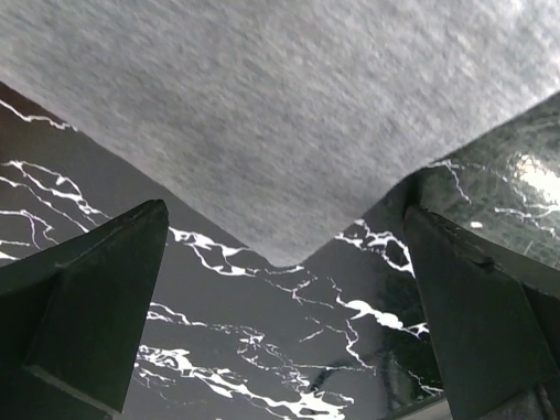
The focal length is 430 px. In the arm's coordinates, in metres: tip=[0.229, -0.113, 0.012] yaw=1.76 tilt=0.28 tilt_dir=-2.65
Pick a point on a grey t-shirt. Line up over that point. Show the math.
Grey t-shirt: pixel (279, 51)
Where the gripper would land: (287, 204)
Offset right in the picture ≈ -0.001 m
Offset up in the picture ≈ 0.063 m
Picture right, in the arm's axes = (cos(yaw), sin(yaw)) = (cos(1.76), sin(1.76)) = (-0.188, 0.982)
Picture up, in the arm's axes = (-sin(yaw), cos(yaw)) = (-0.982, -0.188)
Move = offset right × picture right + offset up × picture up = -0.001 × (-0.188, 0.982) + 0.063 × (-0.982, -0.188) = (-0.062, -0.013) m
New position = tip + move = (0.229, -0.113) + (-0.062, -0.013) = (0.167, -0.126) m
Length of the move = √((-0.062)² + (-0.013)²) = 0.063 m
Lined up already (within 0.02 m)? 0.063 ≥ 0.02, so no
